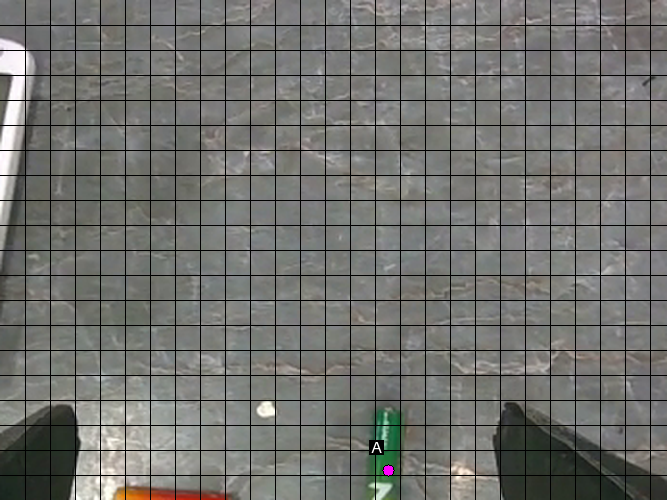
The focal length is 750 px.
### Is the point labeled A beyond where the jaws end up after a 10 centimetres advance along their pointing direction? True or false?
false

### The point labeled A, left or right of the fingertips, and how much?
right: 3.7 centimetres

